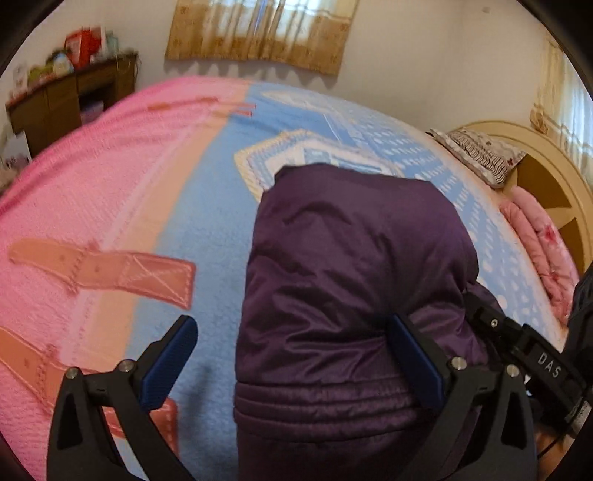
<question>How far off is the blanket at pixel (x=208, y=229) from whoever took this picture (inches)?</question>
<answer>In camera coordinates, the blanket at pixel (x=208, y=229) has a depth of 7.7 inches.</answer>
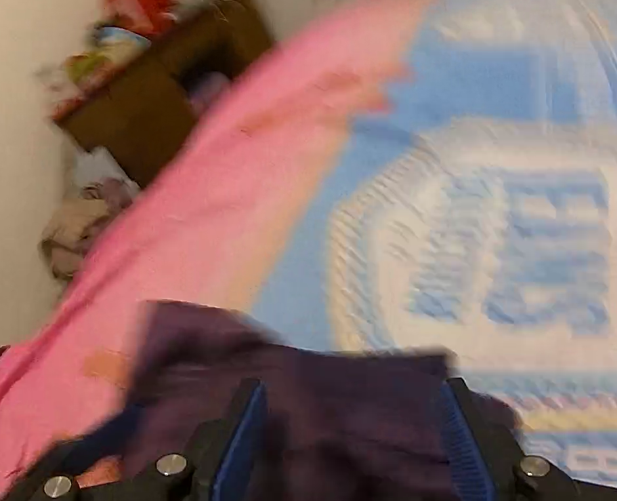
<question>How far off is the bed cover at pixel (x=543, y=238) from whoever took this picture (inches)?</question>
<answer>In camera coordinates, the bed cover at pixel (x=543, y=238) has a depth of 11.2 inches.</answer>
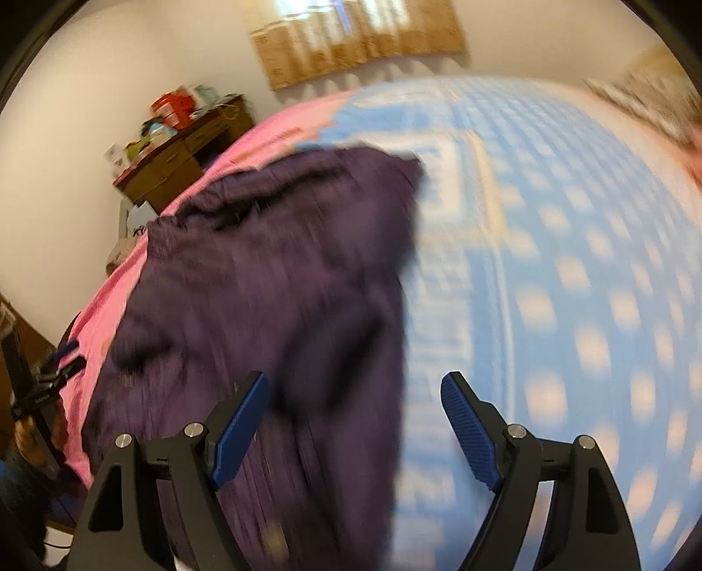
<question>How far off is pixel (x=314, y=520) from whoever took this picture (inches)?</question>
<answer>In camera coordinates, pixel (x=314, y=520) has a depth of 4.5 inches.</answer>
